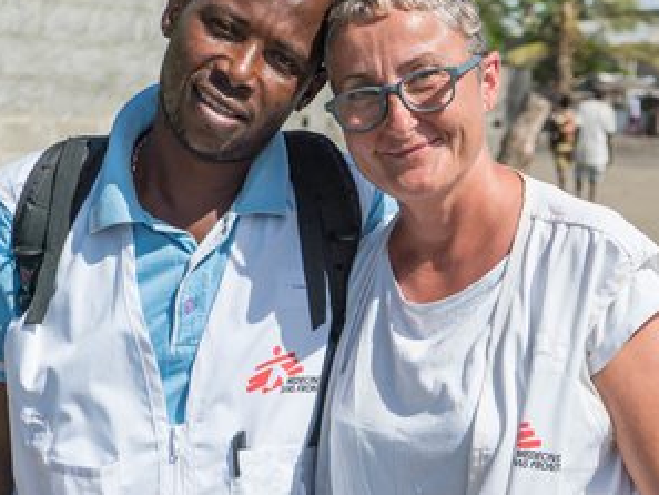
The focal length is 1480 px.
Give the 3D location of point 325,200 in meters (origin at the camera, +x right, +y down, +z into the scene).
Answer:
(-0.01, -0.07, 2.19)

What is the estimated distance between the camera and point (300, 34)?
2087 millimetres

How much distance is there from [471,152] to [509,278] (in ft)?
0.64

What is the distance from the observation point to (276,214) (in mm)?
2117

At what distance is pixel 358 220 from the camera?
7.19 feet

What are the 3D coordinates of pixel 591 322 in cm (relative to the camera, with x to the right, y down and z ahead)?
(33, 9, 185)

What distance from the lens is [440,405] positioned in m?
1.91

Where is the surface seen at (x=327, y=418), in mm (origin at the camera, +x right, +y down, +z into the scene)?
(-3, 234, 2022)

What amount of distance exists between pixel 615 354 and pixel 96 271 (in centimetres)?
71

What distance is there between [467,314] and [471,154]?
22 cm

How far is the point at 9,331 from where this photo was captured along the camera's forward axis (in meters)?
2.03

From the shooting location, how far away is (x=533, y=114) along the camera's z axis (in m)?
15.2

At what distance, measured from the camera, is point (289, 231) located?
7.00ft

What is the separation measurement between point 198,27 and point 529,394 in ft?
2.27

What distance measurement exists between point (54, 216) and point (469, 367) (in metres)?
0.61

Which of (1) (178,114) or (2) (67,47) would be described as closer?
(1) (178,114)

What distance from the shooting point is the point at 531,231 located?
1.95 m

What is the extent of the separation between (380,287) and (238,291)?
196 mm

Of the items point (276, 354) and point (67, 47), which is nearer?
point (276, 354)

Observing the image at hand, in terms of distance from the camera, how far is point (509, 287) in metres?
1.92
